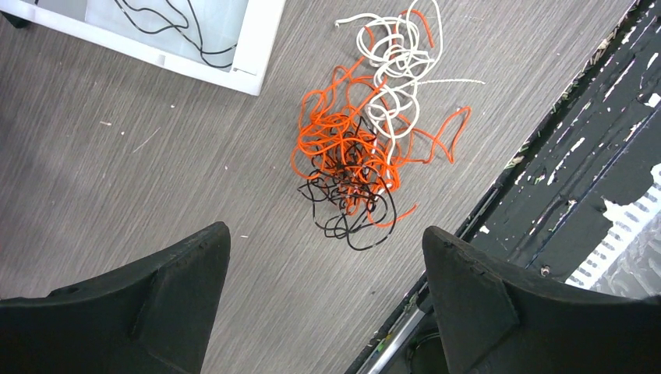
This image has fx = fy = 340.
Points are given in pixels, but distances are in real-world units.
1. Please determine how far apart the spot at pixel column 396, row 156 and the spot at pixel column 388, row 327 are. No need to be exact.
7 inches
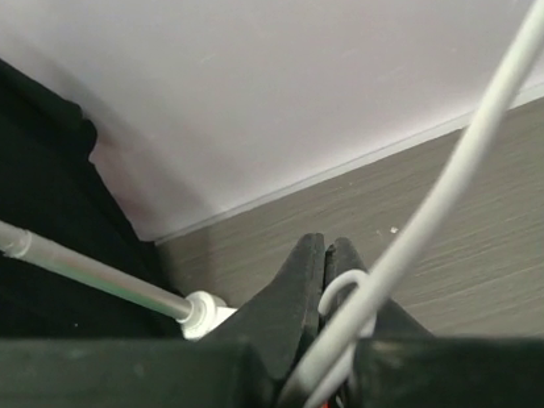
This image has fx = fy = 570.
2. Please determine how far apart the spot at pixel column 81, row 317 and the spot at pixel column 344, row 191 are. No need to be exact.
13 inches
